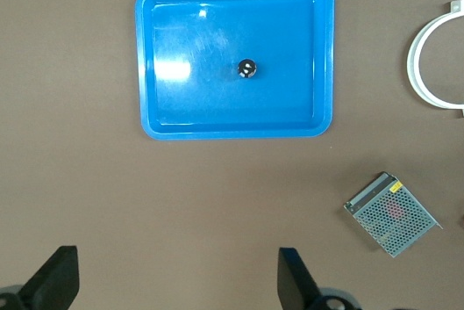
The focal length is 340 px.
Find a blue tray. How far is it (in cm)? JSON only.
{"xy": [197, 29], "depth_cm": 60.3}
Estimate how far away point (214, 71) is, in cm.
61.2
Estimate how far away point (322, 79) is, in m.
0.585
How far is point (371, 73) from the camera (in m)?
0.595
